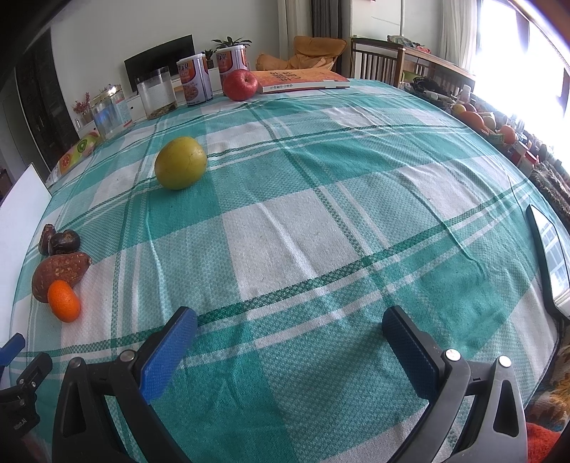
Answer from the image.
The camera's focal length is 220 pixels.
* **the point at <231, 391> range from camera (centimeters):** 8.9
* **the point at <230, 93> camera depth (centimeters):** 33.2
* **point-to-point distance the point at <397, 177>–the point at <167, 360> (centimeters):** 22.3
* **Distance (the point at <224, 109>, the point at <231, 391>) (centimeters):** 40.3
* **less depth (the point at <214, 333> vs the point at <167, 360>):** point at <167, 360>
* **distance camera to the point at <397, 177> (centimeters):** 18.5
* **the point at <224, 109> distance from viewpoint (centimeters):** 32.5
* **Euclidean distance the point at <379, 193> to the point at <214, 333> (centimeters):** 16.2
